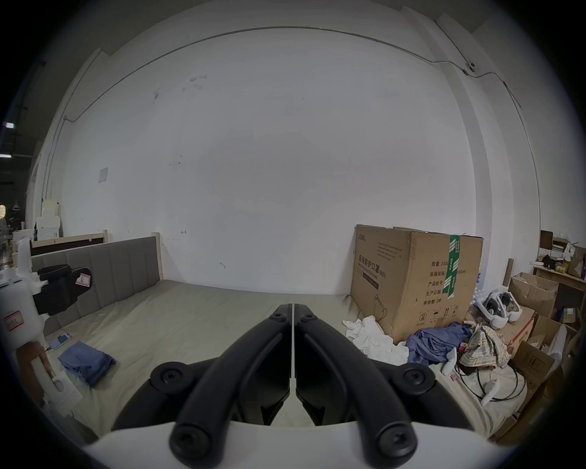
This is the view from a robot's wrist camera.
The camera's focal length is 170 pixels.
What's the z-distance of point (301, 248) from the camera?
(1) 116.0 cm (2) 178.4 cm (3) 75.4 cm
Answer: 1
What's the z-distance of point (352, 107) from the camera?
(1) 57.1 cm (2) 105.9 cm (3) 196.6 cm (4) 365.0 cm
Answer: 2
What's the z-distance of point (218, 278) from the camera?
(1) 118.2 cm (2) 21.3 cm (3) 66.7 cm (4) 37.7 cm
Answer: 1
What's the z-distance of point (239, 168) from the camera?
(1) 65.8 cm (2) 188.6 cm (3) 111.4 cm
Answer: 3
